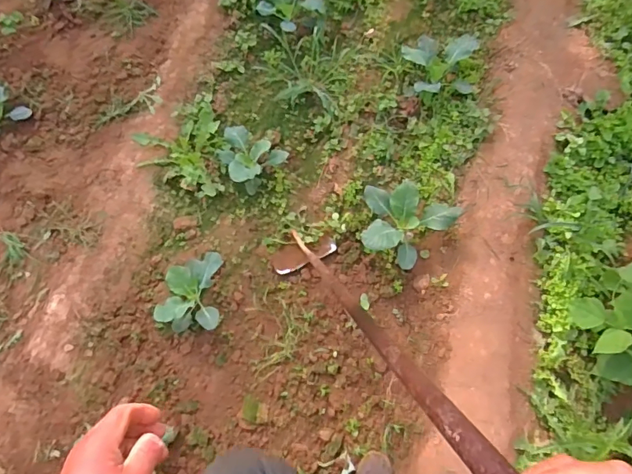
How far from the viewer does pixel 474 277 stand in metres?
1.473

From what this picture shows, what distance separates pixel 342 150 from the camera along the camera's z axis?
1708 mm

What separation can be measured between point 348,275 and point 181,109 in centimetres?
86.4

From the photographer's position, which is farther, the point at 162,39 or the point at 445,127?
the point at 162,39

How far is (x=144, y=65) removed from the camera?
178.6 cm

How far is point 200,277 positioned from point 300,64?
34.07 inches

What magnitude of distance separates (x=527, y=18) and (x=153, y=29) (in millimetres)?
1455

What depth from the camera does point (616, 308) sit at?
1.291m

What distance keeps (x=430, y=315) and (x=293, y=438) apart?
560 mm

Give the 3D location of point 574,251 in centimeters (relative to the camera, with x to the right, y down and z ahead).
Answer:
(83.4, 4.8, 145.5)

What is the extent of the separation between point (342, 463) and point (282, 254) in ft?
2.224

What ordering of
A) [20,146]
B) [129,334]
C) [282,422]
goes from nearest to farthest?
1. [282,422]
2. [129,334]
3. [20,146]

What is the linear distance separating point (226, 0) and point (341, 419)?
161.0 centimetres

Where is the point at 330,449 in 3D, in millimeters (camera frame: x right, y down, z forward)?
(43, 628, 1376)

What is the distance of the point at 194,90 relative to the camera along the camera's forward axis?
5.889 feet

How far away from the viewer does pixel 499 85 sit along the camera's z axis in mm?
1688

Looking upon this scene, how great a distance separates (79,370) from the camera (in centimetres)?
151.6

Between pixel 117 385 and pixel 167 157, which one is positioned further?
pixel 167 157

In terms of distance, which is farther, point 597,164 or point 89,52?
point 89,52

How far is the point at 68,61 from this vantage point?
6.149 ft

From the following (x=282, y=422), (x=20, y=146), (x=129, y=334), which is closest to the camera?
(x=282, y=422)

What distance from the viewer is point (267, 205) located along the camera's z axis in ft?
5.442

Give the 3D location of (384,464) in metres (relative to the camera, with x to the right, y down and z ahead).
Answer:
(0.198, 0.653, 1.325)
